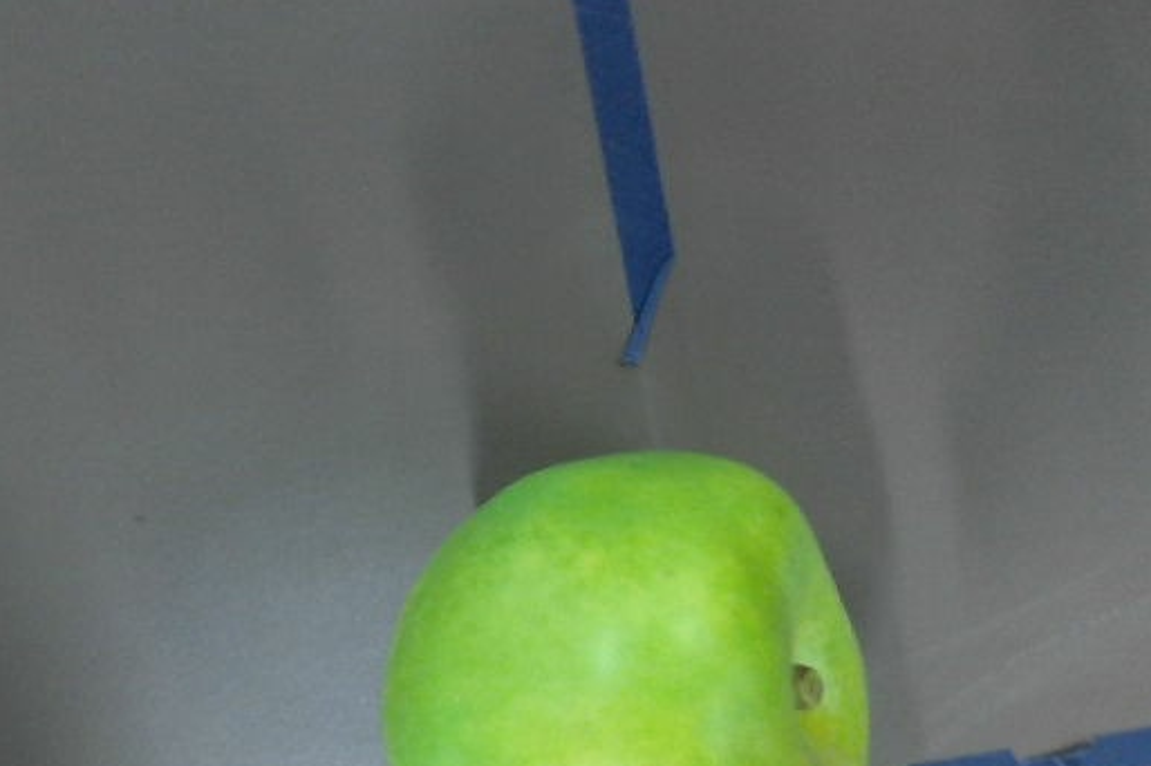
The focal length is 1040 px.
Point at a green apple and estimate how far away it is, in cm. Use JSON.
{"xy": [625, 702], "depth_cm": 14.6}
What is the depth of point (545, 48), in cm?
19.2
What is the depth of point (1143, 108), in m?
0.185
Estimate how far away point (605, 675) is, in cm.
14.7
